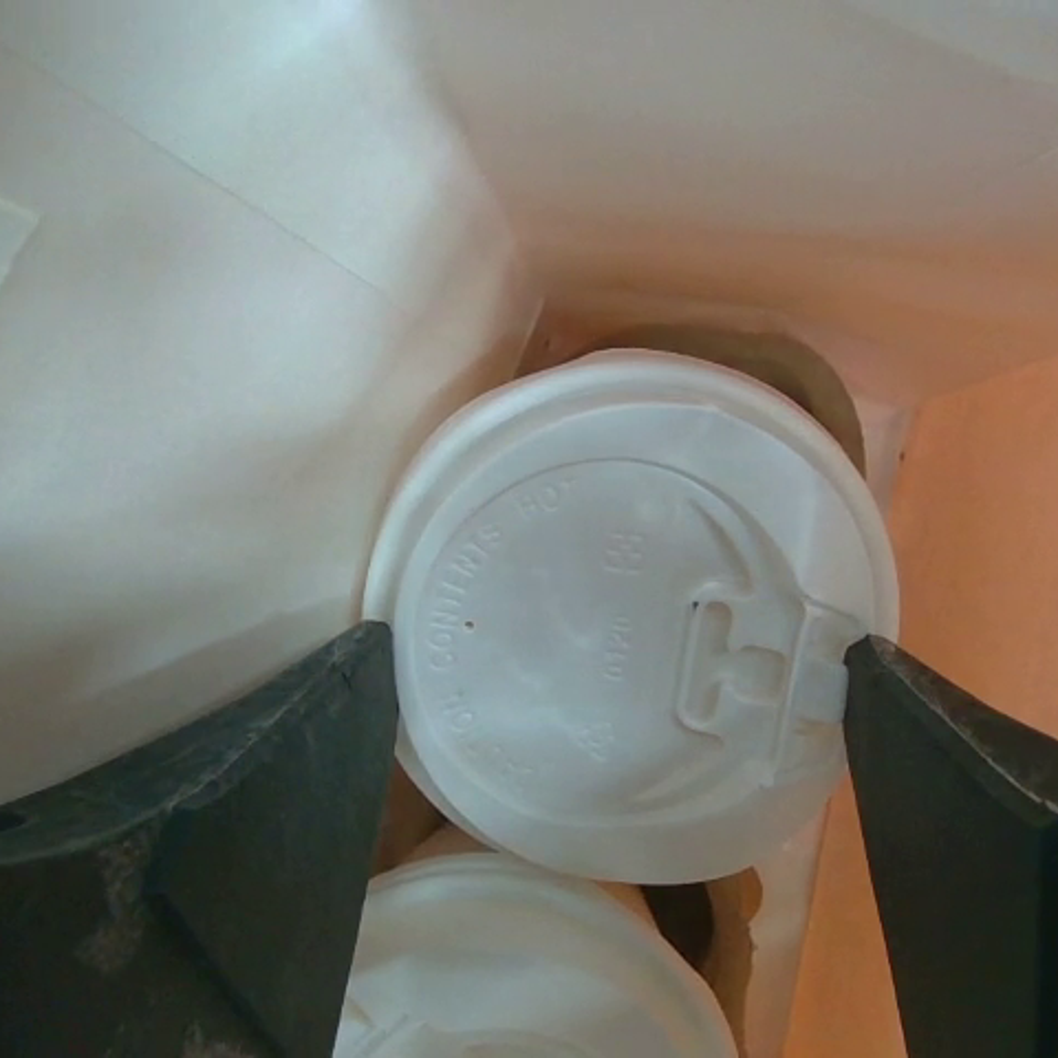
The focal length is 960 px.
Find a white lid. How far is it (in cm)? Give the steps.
Position in the image: (633, 574)
Opposite edges: (531, 858), (720, 368)
Size in pixels = sqrt((720 - 531)^2 + (858 - 368)^2) = 525 px
Real size ≈ 8.2 cm
Distance = focal length * real size / size in pixels = 960 * 8.2 / 525 = 15.0 cm
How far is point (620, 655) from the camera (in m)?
0.147
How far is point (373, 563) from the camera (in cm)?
14.4
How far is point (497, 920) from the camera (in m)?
0.154
